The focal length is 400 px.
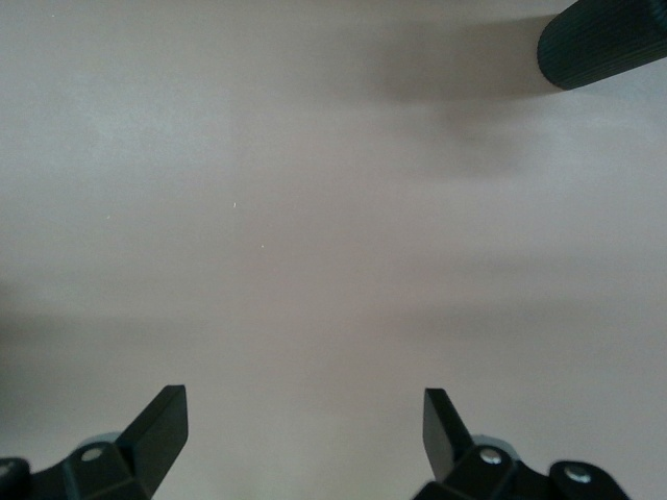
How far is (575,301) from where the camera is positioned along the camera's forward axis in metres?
0.58

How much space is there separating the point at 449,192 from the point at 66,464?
51.6 cm

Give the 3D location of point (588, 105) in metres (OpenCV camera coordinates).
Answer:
(0.335, -0.194, 0.530)

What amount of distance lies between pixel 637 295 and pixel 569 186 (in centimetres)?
19.5

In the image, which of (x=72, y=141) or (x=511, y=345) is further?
(x=511, y=345)

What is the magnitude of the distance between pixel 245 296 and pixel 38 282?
289 mm

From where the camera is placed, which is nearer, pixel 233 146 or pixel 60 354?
pixel 233 146

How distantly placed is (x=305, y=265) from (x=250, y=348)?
148 mm

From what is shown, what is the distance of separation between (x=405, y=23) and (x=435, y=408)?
0.51 m

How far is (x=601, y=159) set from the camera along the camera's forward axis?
0.54m

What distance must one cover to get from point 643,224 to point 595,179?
3.89 inches

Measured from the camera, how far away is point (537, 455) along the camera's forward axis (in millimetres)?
627

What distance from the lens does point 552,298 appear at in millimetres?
580

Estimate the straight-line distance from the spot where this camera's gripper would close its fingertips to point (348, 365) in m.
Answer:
0.44

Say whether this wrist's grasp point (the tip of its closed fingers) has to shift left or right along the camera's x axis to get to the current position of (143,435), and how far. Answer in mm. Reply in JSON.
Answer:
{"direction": "left", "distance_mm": 45}

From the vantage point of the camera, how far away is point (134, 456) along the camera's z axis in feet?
0.37

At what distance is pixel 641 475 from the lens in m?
0.64

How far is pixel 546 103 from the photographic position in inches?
20.80

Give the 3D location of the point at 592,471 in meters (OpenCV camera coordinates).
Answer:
(0.061, 0.052, 0.095)

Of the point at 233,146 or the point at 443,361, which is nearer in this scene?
the point at 233,146

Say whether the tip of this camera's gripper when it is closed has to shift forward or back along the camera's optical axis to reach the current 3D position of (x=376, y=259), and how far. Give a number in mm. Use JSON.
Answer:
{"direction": "forward", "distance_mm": 399}

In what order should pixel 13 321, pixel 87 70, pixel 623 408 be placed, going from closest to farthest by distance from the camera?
pixel 87 70 < pixel 13 321 < pixel 623 408

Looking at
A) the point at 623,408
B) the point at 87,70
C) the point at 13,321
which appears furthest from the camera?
the point at 623,408

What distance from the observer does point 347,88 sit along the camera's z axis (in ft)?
1.70

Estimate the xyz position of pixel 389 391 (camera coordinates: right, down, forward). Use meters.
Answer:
(0.079, 0.209, 0.601)

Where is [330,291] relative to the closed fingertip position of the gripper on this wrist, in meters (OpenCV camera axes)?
(0.003, -0.004, 0.406)

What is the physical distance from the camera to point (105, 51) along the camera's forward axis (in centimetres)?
50.4
